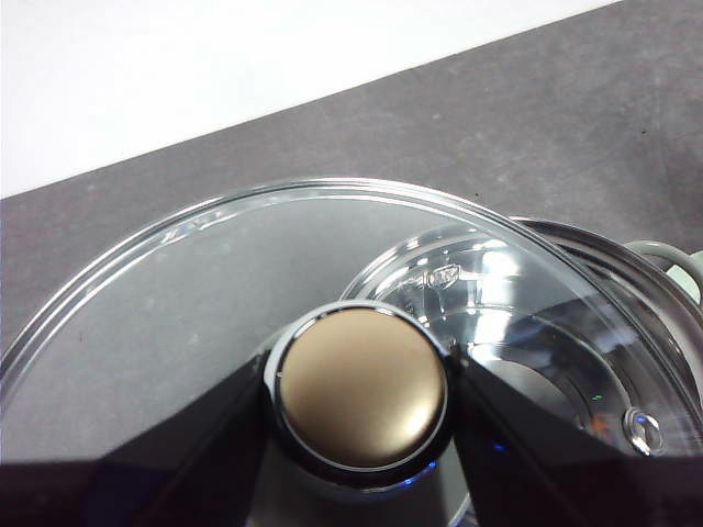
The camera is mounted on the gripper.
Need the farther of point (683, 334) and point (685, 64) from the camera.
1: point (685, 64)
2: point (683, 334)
1
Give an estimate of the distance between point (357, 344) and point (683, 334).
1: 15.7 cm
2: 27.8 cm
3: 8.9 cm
2
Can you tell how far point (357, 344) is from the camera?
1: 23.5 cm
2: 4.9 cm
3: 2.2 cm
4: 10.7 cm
4
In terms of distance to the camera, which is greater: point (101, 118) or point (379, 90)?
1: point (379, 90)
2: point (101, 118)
1
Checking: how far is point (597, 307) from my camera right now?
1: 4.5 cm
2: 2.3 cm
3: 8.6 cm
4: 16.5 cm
4
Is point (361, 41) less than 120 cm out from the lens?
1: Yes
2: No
1
